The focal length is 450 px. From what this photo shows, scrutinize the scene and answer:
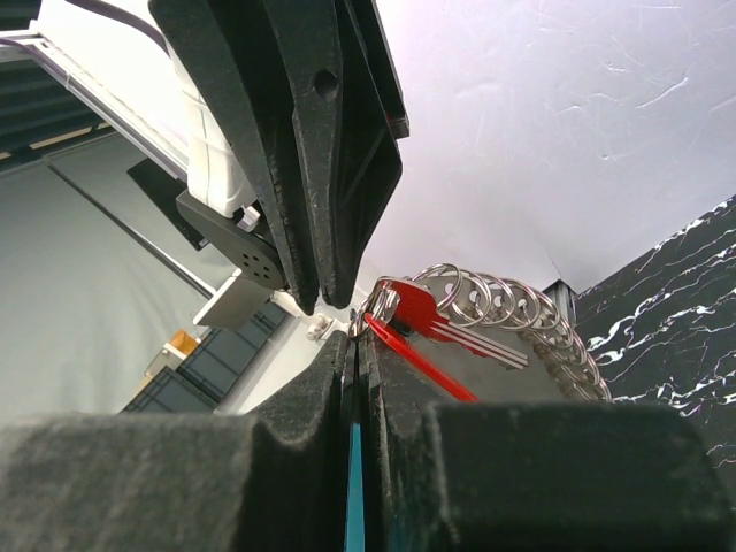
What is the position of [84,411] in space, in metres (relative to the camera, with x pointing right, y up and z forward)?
(-1.409, -0.648, 2.219)

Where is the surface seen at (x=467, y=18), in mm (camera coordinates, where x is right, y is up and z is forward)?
(126, 333, 572)

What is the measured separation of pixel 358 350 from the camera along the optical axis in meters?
0.130

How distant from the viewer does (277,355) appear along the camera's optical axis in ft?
8.784

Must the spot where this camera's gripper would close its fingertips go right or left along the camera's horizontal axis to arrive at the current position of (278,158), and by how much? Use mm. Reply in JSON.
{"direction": "left", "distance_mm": 25}

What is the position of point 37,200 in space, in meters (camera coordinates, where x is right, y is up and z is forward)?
(-2.033, 0.488, 2.742)

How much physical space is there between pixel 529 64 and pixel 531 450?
0.649m

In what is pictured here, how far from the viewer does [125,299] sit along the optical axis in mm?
2684

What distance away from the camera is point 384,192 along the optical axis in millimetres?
201

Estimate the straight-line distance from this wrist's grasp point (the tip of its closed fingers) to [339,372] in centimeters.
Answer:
4.3

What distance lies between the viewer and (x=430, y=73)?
62.2 centimetres

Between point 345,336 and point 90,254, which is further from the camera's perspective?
point 90,254

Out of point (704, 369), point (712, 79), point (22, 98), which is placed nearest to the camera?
point (704, 369)

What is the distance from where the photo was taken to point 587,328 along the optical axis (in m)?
0.600

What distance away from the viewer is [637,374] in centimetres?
47.3

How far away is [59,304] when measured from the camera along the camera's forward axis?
245.3 cm

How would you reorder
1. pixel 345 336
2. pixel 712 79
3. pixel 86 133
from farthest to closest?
pixel 86 133
pixel 712 79
pixel 345 336

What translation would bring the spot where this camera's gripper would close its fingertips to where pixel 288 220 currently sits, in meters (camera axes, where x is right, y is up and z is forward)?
(-0.022, 0.039, 0.021)

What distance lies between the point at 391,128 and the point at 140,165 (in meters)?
0.832

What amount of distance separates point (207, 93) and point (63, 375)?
2.635m

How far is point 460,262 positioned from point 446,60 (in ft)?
1.041

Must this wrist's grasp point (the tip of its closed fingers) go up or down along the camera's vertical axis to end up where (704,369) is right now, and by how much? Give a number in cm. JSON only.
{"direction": "down", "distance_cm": 6.6}

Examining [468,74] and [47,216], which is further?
[47,216]

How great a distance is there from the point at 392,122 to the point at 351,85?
0.033 metres

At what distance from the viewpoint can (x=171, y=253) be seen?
3057mm

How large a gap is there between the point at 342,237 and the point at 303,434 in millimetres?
112

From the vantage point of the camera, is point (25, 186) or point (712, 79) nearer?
point (712, 79)
